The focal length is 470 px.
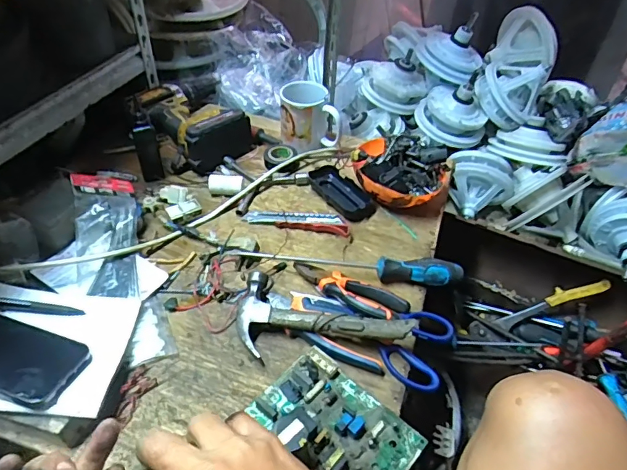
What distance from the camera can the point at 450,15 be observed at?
1.25 meters

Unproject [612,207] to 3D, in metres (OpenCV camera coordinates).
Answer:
(0.497, -0.046, 0.785)

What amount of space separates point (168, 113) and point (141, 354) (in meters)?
0.45

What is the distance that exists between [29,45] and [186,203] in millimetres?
357

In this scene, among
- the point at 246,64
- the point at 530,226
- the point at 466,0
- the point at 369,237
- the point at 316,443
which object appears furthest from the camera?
the point at 466,0

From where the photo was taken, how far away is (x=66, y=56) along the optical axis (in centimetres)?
79.5

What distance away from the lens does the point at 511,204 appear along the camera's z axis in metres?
0.86

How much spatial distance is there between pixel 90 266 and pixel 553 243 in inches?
31.20

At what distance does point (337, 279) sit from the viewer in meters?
0.61

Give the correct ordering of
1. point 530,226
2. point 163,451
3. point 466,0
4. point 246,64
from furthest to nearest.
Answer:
1. point 466,0
2. point 246,64
3. point 530,226
4. point 163,451

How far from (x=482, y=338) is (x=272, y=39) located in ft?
2.57

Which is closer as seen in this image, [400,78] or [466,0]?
[400,78]

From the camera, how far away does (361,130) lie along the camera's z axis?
3.304ft

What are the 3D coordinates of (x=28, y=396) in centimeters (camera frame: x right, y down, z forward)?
(-26.7, 15.1, 44.3)

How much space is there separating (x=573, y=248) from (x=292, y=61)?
681 millimetres

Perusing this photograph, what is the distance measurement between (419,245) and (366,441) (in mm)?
299

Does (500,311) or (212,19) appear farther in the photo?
(212,19)

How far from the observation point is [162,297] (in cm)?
59.7

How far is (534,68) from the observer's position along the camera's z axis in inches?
34.88

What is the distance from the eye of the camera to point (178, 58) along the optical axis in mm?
1019

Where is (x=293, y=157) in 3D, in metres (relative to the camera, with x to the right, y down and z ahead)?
(-0.033, -0.129, 0.785)

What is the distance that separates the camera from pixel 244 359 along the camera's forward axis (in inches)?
21.50

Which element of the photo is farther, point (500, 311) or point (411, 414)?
point (500, 311)
